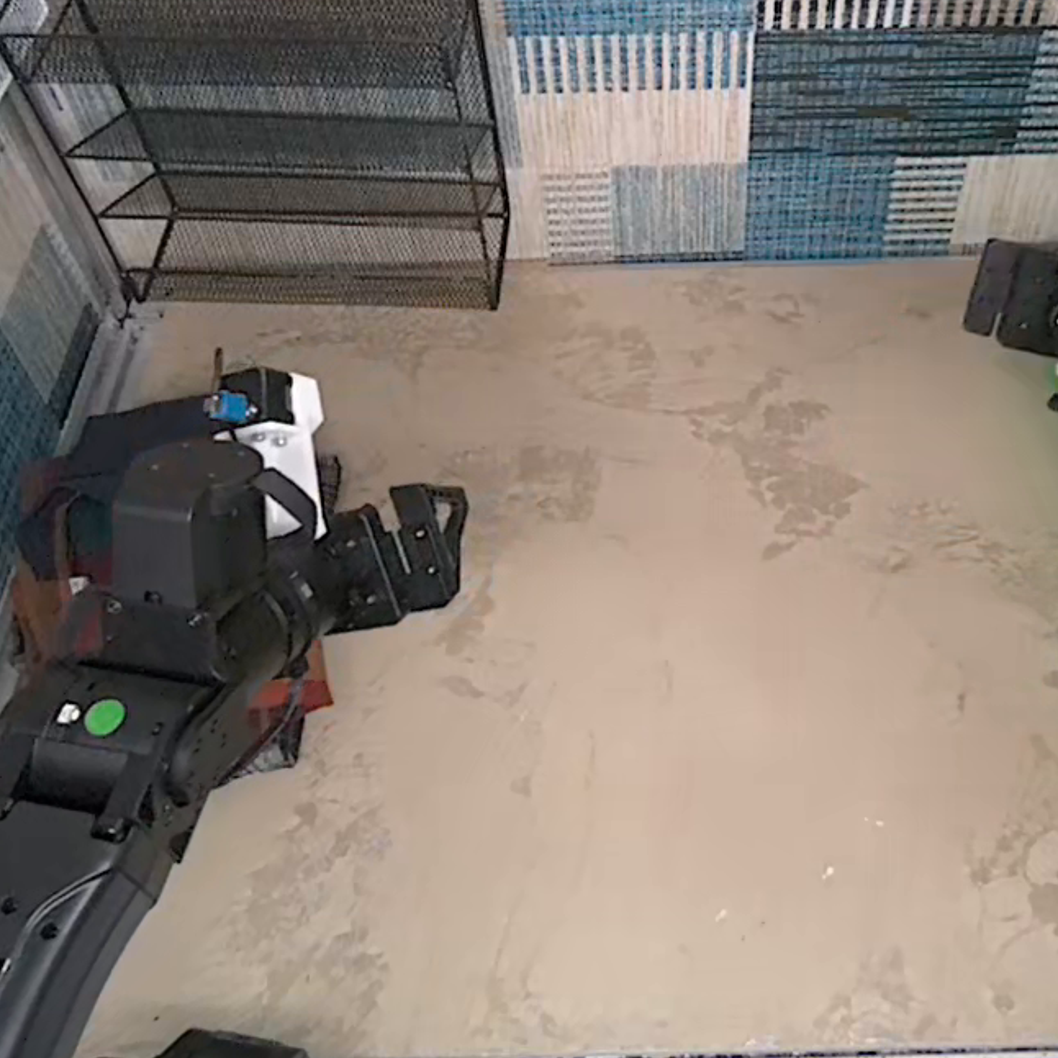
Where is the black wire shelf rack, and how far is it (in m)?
(354, 156), 1.168 m
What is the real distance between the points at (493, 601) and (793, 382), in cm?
34.5
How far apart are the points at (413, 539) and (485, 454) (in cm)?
43.9
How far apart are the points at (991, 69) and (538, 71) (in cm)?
40.6
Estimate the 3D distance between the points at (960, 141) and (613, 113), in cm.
33.0
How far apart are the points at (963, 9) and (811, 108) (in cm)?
15.8
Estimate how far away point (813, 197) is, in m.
1.221
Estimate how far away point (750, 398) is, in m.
1.138
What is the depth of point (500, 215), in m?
1.162
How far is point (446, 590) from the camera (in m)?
0.659
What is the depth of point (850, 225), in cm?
125.2
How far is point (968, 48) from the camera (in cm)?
109.8
